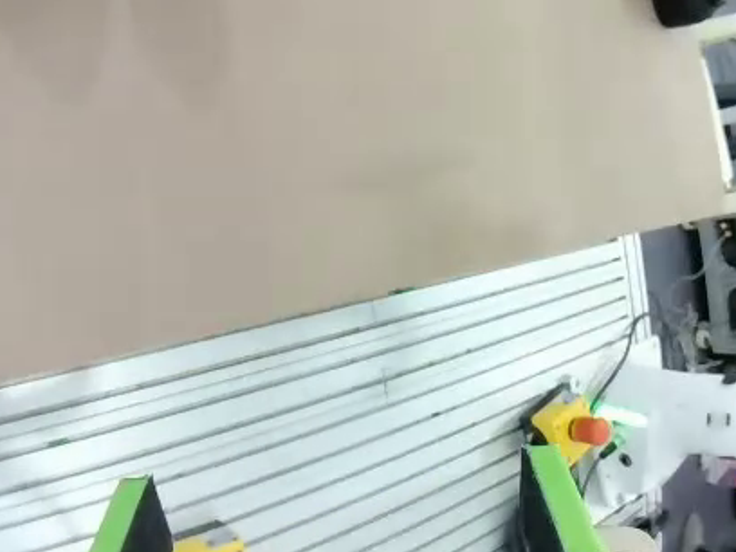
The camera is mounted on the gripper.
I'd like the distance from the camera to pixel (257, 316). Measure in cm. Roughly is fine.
49 cm

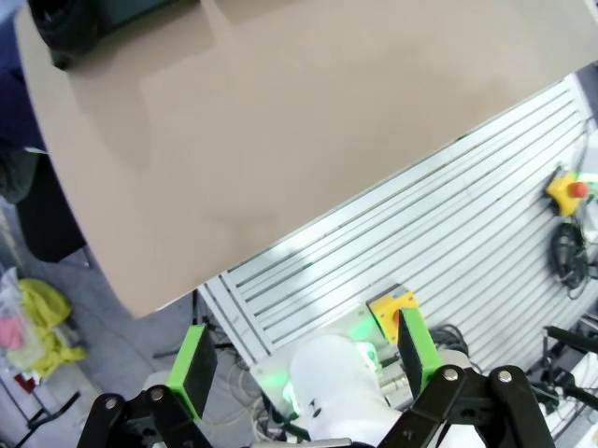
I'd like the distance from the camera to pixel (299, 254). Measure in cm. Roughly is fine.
58 cm

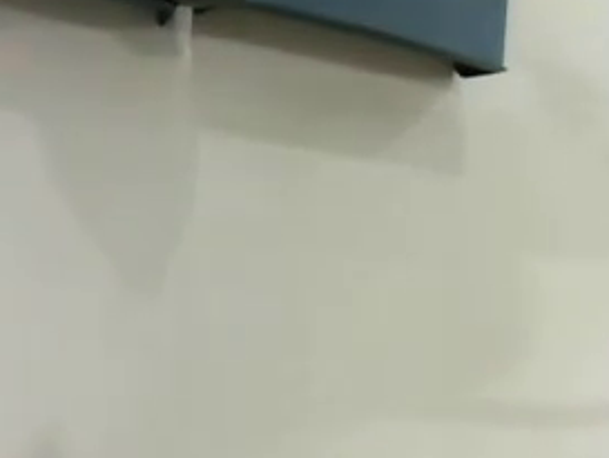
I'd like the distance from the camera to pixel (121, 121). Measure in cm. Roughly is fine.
50 cm

